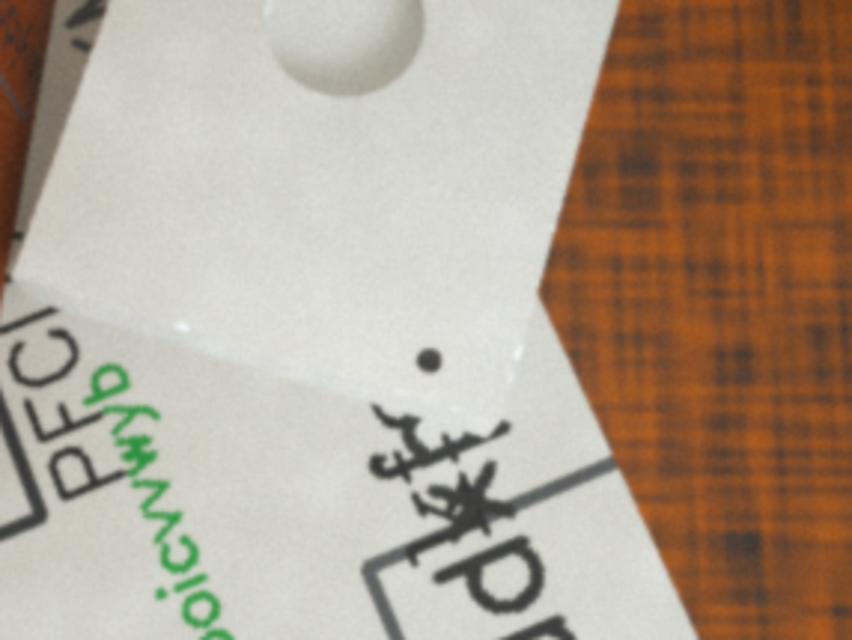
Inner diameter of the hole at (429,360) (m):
0.006
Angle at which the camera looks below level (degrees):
77
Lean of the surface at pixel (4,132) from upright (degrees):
0
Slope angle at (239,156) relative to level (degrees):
0
